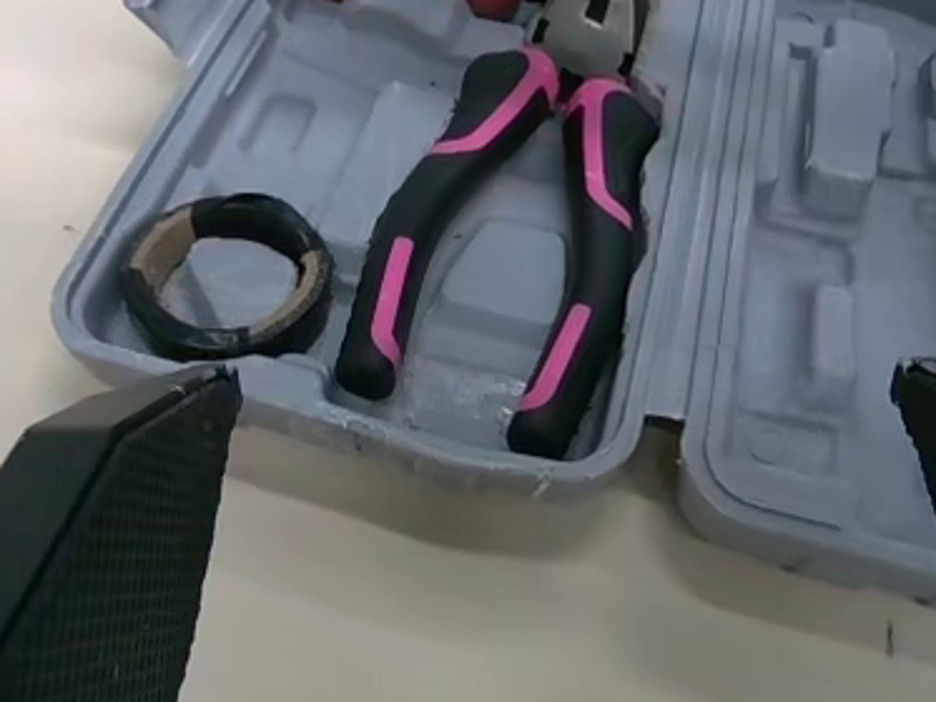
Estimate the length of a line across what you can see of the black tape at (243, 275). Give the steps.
Real size ≈ 4.3 cm
Opposite edges: (121, 287), (331, 267)
Size in pixels = sqrt((331 - 121)^2 + (287 - 267)^2) = 211 px
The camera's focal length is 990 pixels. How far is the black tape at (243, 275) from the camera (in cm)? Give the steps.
Depth = focal length * real size / size in pixels = 990 * 4.3 / 211 = 20.2 cm
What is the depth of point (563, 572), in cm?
19.7
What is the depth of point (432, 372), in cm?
20.7
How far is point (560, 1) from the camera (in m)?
0.26
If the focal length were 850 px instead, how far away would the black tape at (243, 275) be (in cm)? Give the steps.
Depth = focal length * real size / size in pixels = 850 * 4.3 / 211 = 17.3 cm
